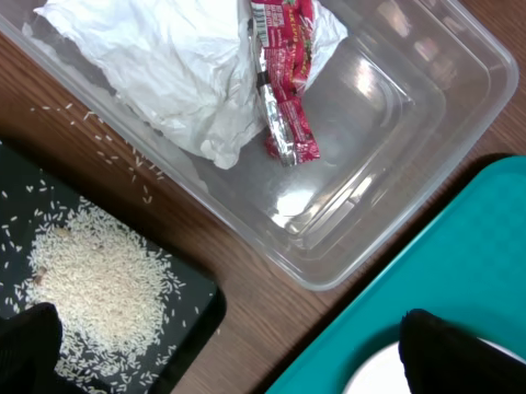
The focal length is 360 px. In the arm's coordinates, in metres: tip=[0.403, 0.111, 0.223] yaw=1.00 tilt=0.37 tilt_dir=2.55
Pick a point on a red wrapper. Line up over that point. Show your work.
Red wrapper: at (283, 16)
Where the gripper would land: (229, 214)
Error right in the picture ≈ 0.036 m
Error up in the picture ≈ 0.147 m
Picture right, in the arm's axes = (cos(yaw), sin(yaw)) = (cos(1.00), sin(1.00)) = (0.540, 0.841)
Picture up, in the arm's axes = (-sin(yaw), cos(yaw)) = (-0.841, 0.540)
Move = error right · picture right + error up · picture up = 0.036 · (0.540, 0.841) + 0.147 · (-0.841, 0.540) = (-0.104, 0.110) m
Goal = tip + move = (0.403, 0.111) + (-0.104, 0.110) = (0.299, 0.221) m
Distance to move = √((-0.104)² + 0.110²) = 0.151 m
Lined up to begin with (within 0.02 m)? 0.151 ≥ 0.02, so no
